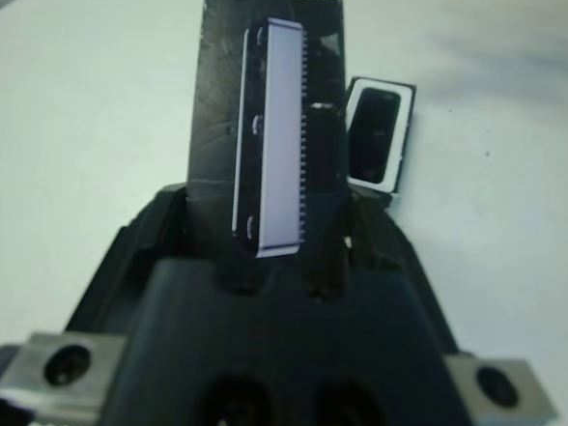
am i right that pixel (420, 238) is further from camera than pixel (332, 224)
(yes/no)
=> Yes.
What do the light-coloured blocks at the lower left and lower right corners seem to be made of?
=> They seem to be made of metal.
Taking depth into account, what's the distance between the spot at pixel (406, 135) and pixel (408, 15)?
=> 21.3 cm.
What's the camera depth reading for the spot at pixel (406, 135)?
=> 21.5 cm.
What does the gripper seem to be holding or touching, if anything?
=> A dark, flat object with a long pale strip on it
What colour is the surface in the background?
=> The background surface is white or pale grey.
